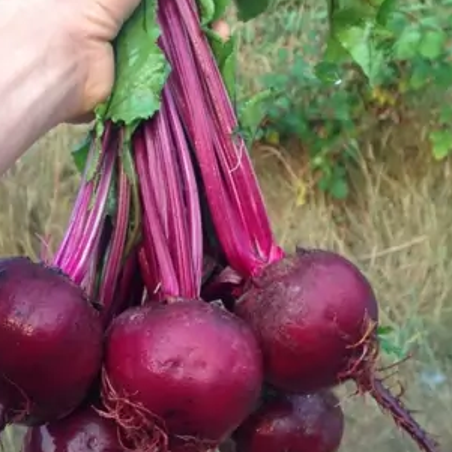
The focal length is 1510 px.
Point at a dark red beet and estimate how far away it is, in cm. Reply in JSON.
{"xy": [185, 367], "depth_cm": 68.6}
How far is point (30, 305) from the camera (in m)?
0.700
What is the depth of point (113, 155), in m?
0.763
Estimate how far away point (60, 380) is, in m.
0.698
